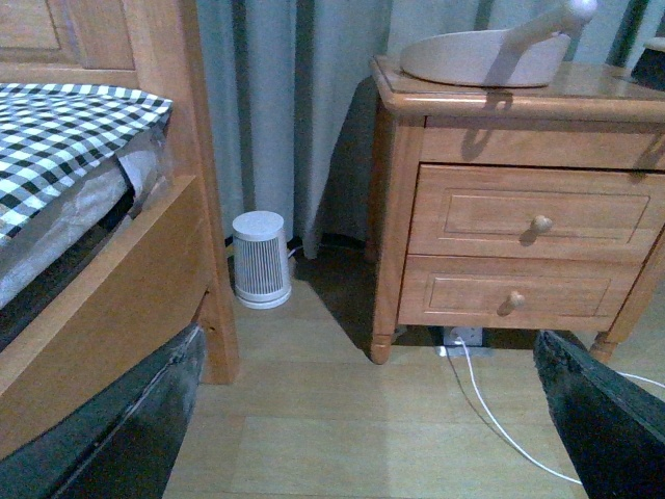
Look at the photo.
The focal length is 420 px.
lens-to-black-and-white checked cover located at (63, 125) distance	14.5 inches.
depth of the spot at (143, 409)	2.9 inches.
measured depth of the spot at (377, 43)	32.5 inches.
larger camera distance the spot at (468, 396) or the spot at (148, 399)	The spot at (468, 396).
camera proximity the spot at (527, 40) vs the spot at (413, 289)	The spot at (527, 40).
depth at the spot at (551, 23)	19.5 inches.
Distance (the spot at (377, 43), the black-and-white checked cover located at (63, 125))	25.3 inches.
